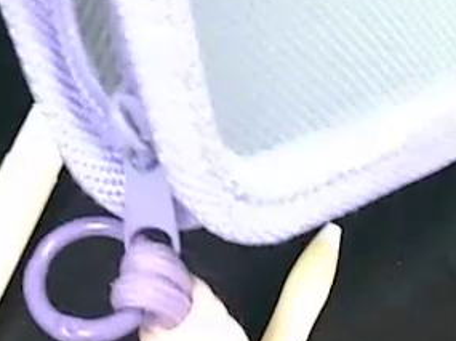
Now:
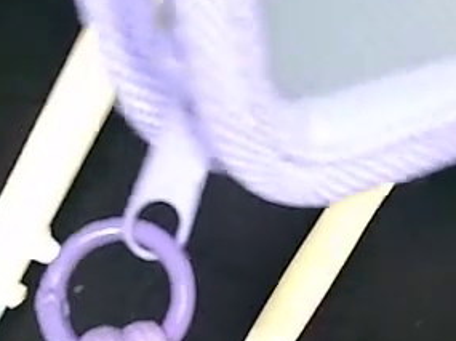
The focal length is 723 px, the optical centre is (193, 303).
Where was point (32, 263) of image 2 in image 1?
out of view
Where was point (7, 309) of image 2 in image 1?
out of view
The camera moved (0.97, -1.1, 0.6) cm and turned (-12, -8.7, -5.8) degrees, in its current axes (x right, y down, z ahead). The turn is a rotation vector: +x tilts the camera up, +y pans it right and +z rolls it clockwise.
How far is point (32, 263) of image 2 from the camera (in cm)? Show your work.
In image 1: out of view, so can't triangulate
Estimated depth ≈ 17.6 cm
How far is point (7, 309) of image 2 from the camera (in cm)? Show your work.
In image 1: out of view, so can't triangulate
Estimated depth ≈ 18.0 cm
